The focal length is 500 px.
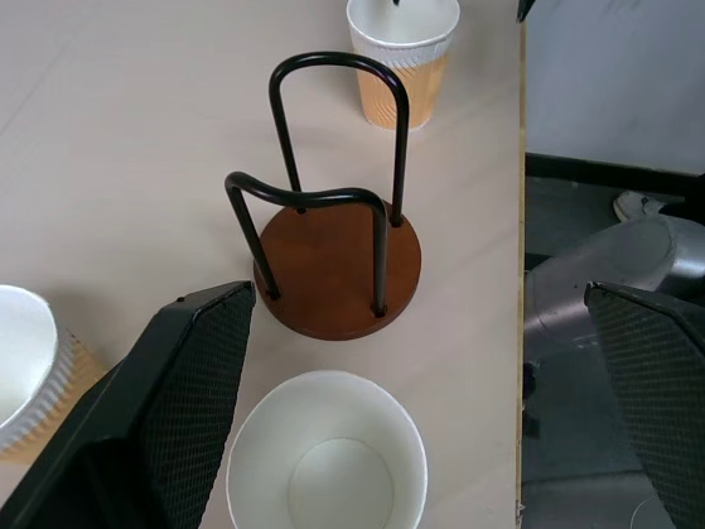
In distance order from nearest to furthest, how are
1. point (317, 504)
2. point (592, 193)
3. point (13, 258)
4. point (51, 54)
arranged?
point (317, 504)
point (13, 258)
point (51, 54)
point (592, 193)

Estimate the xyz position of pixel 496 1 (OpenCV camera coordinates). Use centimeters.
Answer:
(12.6, -23.1, 42.7)

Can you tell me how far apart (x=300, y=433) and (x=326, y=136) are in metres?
0.222

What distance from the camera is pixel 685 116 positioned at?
896 millimetres

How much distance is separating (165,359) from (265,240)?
0.255 m

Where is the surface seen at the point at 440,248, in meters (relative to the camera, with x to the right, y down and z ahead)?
(0.057, -0.011, 0.321)

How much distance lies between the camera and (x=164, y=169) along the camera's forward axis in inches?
14.18

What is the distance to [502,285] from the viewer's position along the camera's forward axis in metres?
0.306

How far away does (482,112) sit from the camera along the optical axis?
0.375 m

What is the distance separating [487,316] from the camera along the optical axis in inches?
11.67

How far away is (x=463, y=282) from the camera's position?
12.12 inches

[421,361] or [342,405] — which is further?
[421,361]

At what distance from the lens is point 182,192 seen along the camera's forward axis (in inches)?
13.72

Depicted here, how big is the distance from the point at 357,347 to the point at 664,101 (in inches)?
34.94

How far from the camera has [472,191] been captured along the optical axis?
1.121 ft

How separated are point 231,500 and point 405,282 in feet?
0.539

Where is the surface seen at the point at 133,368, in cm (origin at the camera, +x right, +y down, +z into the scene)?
(-2.9, 1.4, 6.7)

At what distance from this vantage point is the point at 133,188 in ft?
1.159

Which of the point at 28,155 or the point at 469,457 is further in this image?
the point at 28,155

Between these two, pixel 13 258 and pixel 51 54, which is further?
pixel 51 54

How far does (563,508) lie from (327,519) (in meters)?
0.241

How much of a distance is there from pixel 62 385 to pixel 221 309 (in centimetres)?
17.2

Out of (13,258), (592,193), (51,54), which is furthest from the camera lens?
(592,193)
